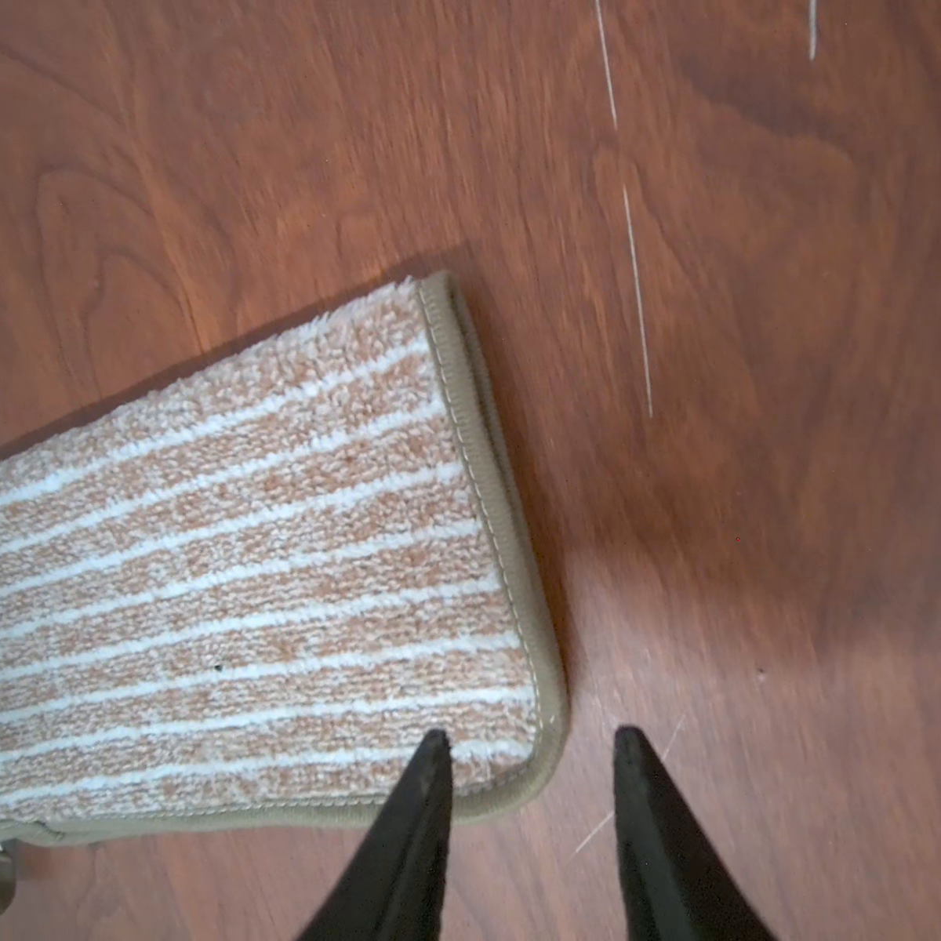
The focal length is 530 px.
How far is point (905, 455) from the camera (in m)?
0.109
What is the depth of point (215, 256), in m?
0.146
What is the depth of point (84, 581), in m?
0.170
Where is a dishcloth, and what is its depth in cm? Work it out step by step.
Location: (203, 586)
Edges: (126, 405), (308, 825)
Size in pixels = sqrt((308 - 126)^2 + (825 - 405)^2) = 458 px
Physical size ≈ 12.9 cm
Distance from the camera = focal length * physical size / size in pixels = 530 * 12.9 / 458 = 14.9 cm
